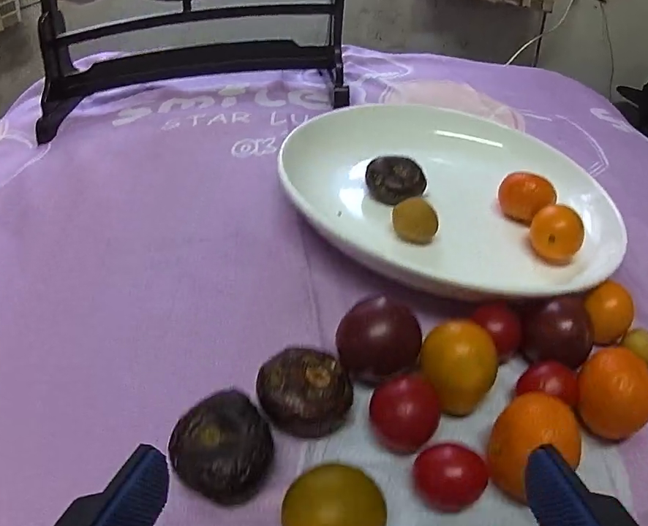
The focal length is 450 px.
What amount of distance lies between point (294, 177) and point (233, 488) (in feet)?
0.682

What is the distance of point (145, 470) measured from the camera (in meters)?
0.093

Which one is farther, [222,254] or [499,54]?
[499,54]

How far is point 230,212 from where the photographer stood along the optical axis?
310 millimetres

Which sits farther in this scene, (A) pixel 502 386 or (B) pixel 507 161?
(B) pixel 507 161

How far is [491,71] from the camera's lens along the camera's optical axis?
0.594m

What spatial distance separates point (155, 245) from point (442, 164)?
0.239m

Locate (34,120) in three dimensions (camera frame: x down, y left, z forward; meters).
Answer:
(-0.189, 0.356, 0.455)

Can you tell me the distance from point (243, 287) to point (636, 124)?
137.5cm

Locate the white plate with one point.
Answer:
[322, 203]

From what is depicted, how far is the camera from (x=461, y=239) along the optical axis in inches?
11.36

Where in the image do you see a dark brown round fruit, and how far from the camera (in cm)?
[395,180], 30.6 cm

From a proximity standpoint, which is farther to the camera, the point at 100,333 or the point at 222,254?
the point at 222,254

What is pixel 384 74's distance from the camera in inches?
21.80

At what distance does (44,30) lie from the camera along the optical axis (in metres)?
0.401

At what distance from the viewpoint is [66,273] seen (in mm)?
260

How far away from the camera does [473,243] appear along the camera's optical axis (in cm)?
28.6

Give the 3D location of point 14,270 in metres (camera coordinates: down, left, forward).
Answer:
(-0.003, 0.215, 0.260)

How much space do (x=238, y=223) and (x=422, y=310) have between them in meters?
0.137
